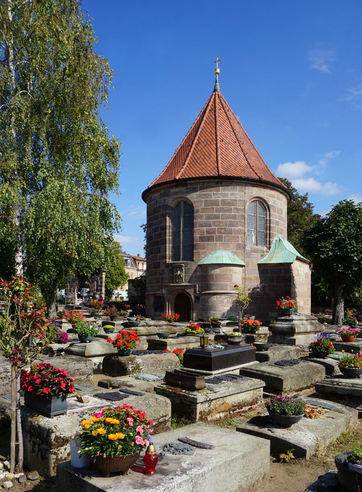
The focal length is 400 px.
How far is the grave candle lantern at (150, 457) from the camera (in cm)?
381.6
